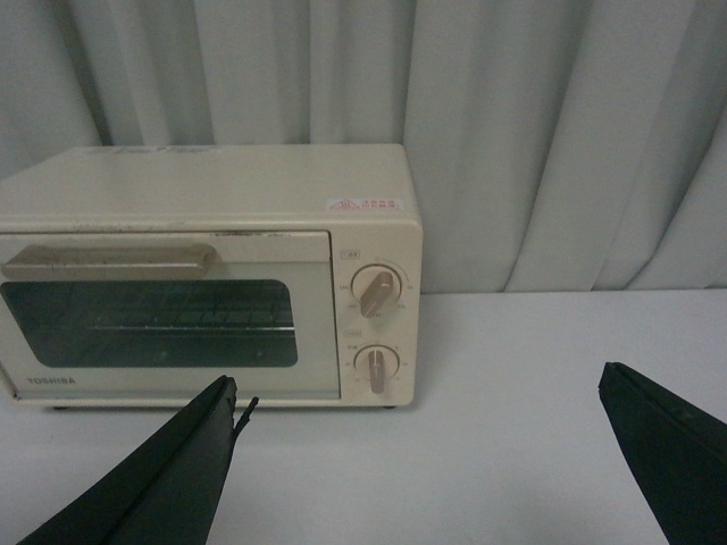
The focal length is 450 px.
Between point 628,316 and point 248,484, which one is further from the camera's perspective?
point 628,316

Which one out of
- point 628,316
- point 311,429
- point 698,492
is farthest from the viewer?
point 628,316

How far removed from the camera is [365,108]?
0.461 meters

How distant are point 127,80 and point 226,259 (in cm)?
26.7

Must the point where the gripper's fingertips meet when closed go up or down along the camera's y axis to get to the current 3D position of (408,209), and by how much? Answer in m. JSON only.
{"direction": "up", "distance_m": 0.071}

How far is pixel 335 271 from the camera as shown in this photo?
32.2 centimetres

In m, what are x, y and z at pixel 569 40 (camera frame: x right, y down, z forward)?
(0.199, -0.231, 0.434)

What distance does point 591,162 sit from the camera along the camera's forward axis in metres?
0.470

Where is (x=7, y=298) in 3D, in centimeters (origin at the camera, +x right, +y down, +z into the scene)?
(-27.2, 1.5, 34.1)

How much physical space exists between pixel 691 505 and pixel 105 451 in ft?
1.416

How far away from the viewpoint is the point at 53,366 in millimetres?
380

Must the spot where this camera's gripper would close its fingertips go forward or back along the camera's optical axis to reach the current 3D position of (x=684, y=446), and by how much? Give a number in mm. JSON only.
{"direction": "back", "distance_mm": 23}

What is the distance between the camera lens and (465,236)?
1.776 ft

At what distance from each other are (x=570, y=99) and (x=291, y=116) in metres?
0.279

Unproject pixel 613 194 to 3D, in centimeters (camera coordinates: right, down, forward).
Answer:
(27.2, -9.1, 48.9)

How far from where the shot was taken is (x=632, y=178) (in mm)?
477

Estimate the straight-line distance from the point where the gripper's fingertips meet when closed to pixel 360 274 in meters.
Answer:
0.223

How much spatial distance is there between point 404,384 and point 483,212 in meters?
0.241

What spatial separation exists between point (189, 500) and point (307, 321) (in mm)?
272

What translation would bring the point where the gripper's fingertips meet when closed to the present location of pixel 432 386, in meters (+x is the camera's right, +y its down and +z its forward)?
(0.059, 0.084, 0.344)

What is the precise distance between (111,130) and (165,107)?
2.98 inches

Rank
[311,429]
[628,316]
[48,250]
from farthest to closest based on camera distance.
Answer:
[628,316]
[311,429]
[48,250]

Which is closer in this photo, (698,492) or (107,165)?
(698,492)

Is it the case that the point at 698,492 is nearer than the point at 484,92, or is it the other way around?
the point at 698,492

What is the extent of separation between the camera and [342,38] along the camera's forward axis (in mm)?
421

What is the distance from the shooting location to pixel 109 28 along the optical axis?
0.422 meters

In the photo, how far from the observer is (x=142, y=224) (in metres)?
0.306
